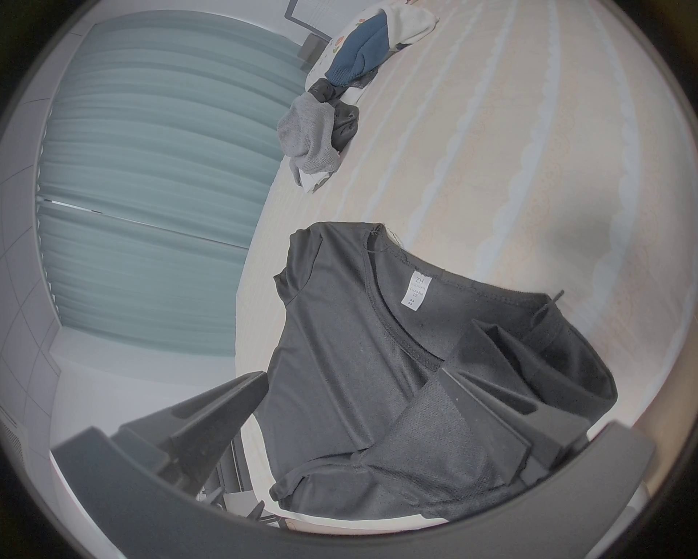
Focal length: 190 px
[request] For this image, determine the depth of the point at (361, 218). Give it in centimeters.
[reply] The camera is 23.9cm from the point at (361, 218).
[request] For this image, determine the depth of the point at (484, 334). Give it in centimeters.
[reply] The camera is 9.7cm from the point at (484, 334).
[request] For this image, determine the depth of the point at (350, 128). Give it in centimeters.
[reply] The camera is 30.2cm from the point at (350, 128).
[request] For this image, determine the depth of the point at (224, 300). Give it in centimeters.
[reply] The camera is 171.8cm from the point at (224, 300).
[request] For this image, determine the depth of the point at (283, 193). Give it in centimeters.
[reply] The camera is 70.2cm from the point at (283, 193).
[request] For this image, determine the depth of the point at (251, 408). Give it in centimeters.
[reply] The camera is 7.1cm from the point at (251, 408).
